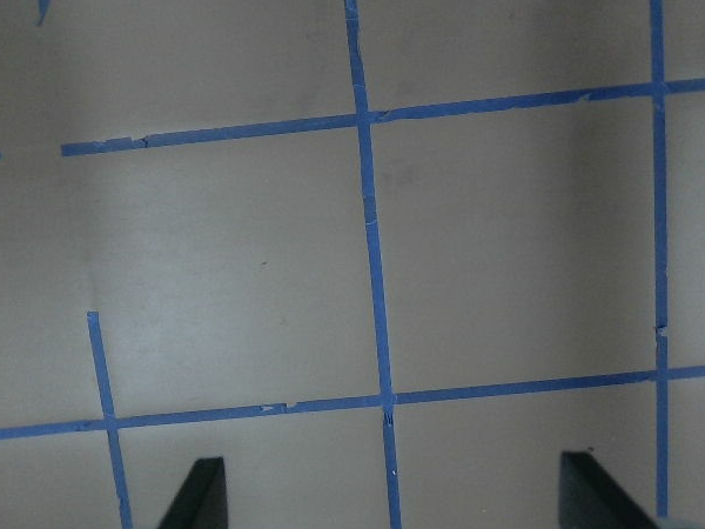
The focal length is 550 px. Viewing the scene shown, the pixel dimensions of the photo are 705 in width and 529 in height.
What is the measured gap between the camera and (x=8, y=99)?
448 mm

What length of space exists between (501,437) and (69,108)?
0.461m

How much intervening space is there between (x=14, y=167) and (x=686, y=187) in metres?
0.559

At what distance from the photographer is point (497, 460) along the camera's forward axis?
485 mm

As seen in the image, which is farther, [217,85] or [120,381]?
[120,381]

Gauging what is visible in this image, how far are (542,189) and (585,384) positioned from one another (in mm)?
174

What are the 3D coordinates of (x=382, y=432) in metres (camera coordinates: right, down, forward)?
(0.027, 0.149, 0.483)

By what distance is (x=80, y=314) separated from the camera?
0.471m

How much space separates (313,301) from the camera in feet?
1.536

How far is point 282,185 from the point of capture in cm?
45.5

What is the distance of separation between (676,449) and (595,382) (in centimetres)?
9.8

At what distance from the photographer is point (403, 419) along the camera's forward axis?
481 millimetres

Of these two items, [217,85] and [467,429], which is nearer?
[217,85]

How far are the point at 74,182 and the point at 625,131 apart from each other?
1.498 feet

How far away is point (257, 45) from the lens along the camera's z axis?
0.440m

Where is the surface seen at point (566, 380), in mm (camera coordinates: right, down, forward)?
(186, 101, 475)

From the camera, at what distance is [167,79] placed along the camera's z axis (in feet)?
1.459

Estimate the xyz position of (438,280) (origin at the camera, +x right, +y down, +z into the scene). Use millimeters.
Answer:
(73, 14, 465)

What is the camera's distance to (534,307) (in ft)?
1.532

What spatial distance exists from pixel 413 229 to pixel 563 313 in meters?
0.147

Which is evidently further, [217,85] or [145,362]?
[145,362]
